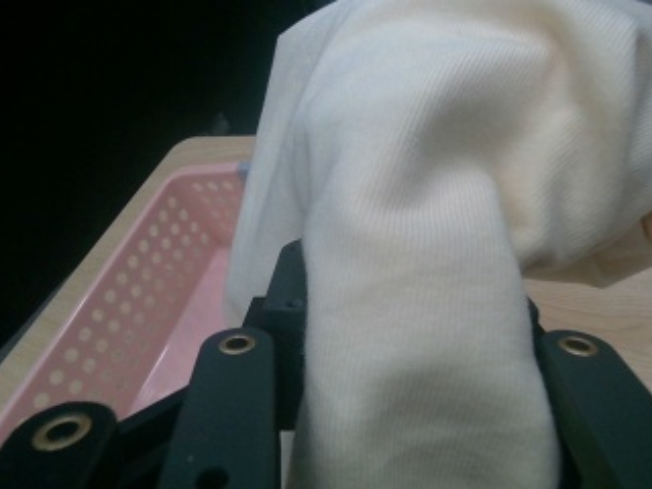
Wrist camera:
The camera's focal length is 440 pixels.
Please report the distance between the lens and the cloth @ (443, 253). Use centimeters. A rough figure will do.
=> 7cm
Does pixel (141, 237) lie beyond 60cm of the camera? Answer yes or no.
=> No
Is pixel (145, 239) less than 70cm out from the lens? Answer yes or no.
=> Yes
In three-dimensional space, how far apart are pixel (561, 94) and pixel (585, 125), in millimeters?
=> 7mm
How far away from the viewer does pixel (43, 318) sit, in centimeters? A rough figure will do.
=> 44cm
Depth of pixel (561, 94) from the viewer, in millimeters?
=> 81mm
